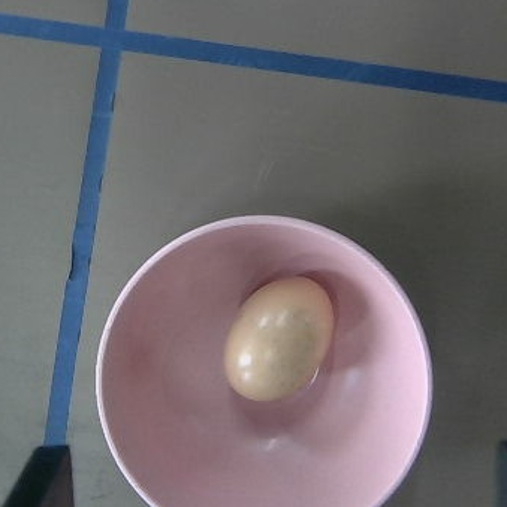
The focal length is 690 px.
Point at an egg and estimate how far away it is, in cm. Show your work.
Location: (283, 329)
Endpoints: (249, 398), (309, 279)
Apparent size = sqrt((309 - 249)**2 + (398 - 279)**2) = 133 px
True size ~ 5.8 cm
Distance = focal length * true size / apparent size = 690 * 5.8 / 133 = 30.1 cm
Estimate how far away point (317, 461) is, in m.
0.31
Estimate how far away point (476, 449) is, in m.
0.33
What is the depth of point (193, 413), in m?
0.32
